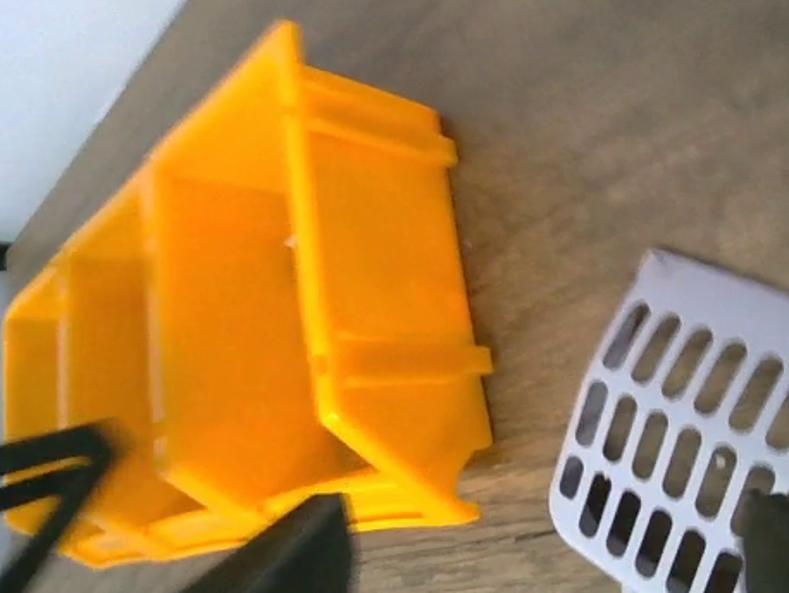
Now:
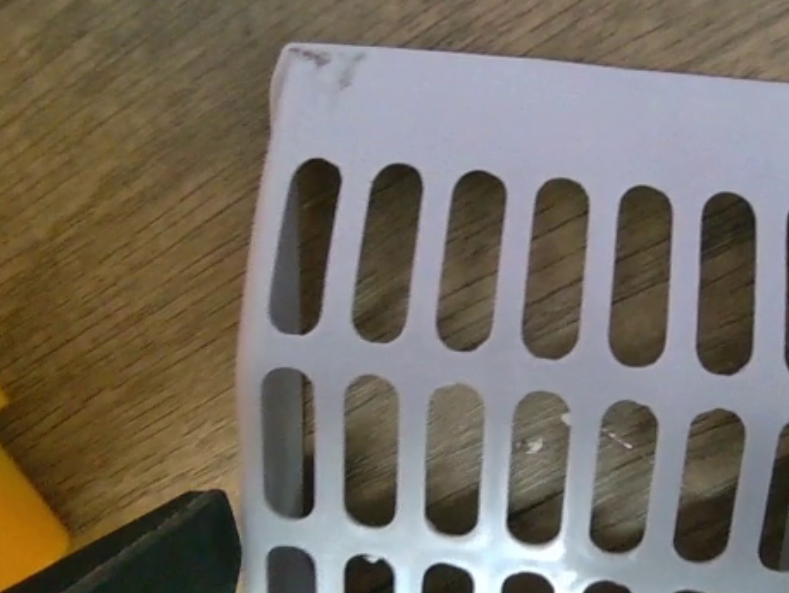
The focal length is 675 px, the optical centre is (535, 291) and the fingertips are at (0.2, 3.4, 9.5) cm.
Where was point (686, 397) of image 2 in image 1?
[753, 453]
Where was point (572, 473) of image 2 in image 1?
[695, 470]
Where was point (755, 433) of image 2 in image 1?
[779, 484]
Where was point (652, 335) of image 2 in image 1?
[751, 421]
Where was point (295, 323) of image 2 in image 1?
[611, 365]
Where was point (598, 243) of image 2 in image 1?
[743, 371]
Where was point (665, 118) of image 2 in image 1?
[788, 321]
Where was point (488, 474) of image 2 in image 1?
[661, 456]
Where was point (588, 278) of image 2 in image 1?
[732, 385]
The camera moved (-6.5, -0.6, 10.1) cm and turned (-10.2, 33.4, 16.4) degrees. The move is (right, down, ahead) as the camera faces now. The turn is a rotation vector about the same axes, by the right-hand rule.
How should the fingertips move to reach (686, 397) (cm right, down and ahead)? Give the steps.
Match in image 1: (753, 453)
Lens distortion: small
Corrected for the turn = (753, 453) rotated by (10.2, -33.4, -16.4) degrees = (370, 317)
Shift in x = 370 − 686 = -316 px
Pixels from centre = 370 − 535 = -165 px
Depth = (focal length × move right − pixels from centre × move ahead) / shift = (675 × (-6.5) − (-165) × 10.1) / (-316) = (-4387.5 − (-1666.5)) / (-316) = -2721 / (-316) = 8.6 cm
Right of the camera = (x − centre x) × depth / focal length = (686 − 535) × 8.6 / 675 = 1.9 cm
Down from the camera = (y − centre y) × depth / focal length = (397 − 291) × 8.6 / 675 = 1.4 cm
Offset = (right, down, depth) − fingertips = (1.9, 1.4, 8.6) − (0.2, 3.4, 9.5) = (1.7, -2.0, -0.9) cm
Between the fingers? no
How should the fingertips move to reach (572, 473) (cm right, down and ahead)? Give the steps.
Match in image 1: (695, 470)
Lens distortion: small
Corrected for the turn = (695, 470) rotated by (10.2, -33.4, -16.4) degrees = (322, 352)
Shift in x = 322 − 572 = -250 px
Pixels from centre = 322 − 535 = -213 px
Depth = (focal length × move right − pixels from centre × move ahead) / shift = (675 × (-6.5) − (-213) × 10.1) / (-250) = (-4387.5 − (-2151.3)) / (-250) = -2236.2 / (-250) = 8.9 cm
Right of the camera = (x − centre x) × depth / focal length = (572 − 535) × 8.9 / 675 = 0.5 cm
Down from the camera = (y − centre y) × depth / focal length = (473 − 291) × 8.9 / 675 = 2.4 cm
Offset = (right, down, depth) − fingertips = (0.5, 2.4, 8.9) − (0.2, 3.4, 9.5) = (0.3, -1.0, -0.6) cm
Between the fingers? maybe
